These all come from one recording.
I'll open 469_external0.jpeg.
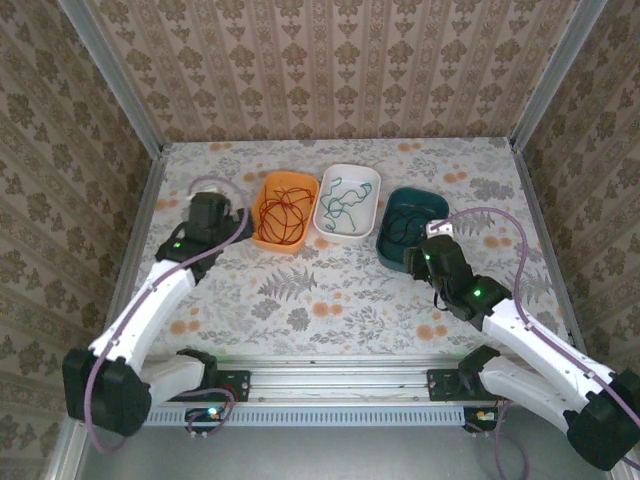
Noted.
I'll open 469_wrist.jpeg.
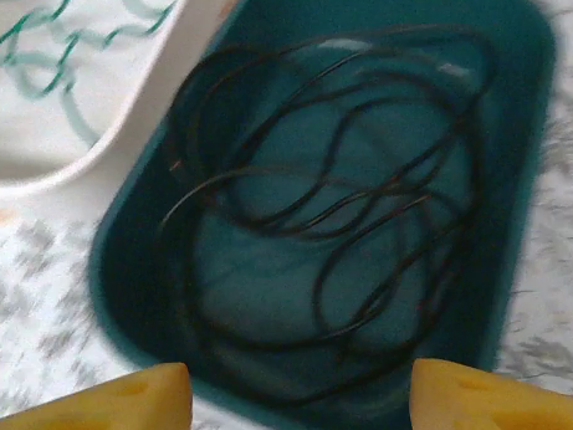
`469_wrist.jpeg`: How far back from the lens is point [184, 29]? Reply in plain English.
Roughly 27.3 cm.

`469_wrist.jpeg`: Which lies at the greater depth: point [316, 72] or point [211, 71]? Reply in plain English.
Point [316, 72] is further away.

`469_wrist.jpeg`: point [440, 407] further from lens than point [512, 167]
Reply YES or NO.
NO.

